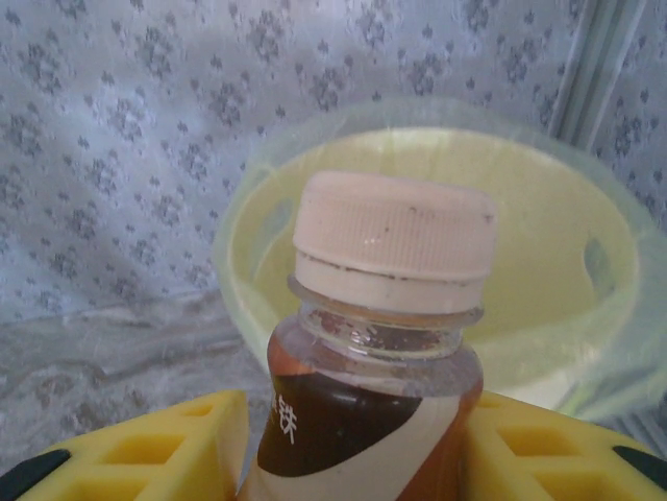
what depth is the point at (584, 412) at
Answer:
9 inches.
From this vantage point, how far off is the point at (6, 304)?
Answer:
24 inches.
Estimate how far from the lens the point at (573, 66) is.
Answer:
19 inches.
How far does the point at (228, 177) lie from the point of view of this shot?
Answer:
21 inches.
